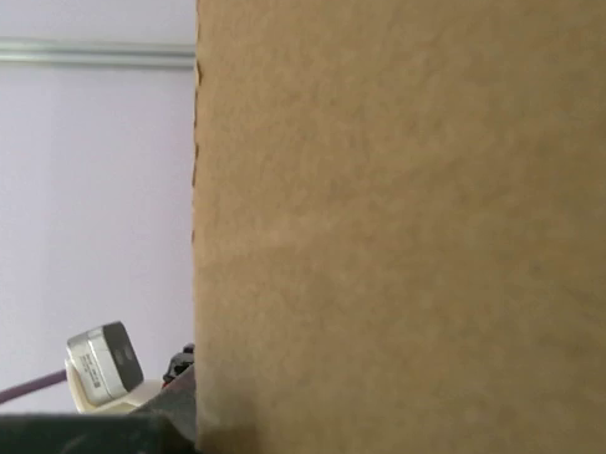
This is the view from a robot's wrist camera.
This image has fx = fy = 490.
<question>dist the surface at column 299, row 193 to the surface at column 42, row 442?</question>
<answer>Roughly 4 cm in a straight line.</answer>
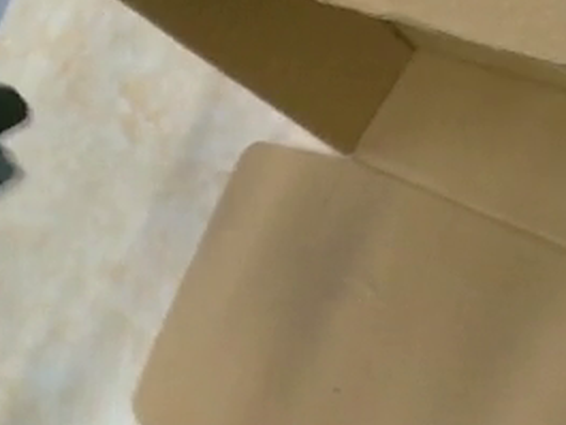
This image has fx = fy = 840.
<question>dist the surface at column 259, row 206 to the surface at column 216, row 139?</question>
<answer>Roughly 6 cm in a straight line.</answer>
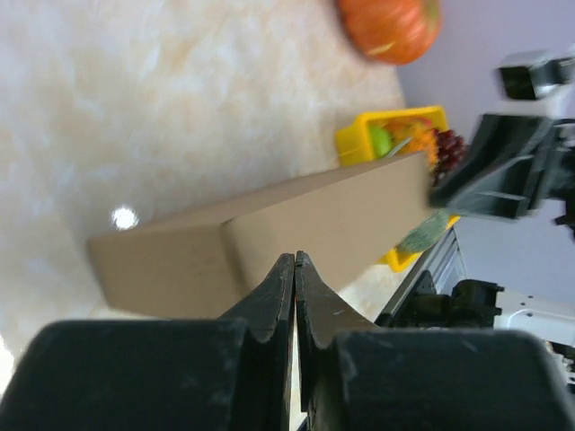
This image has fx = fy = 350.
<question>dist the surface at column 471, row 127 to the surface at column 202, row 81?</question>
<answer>Roughly 63 cm in a straight line.</answer>
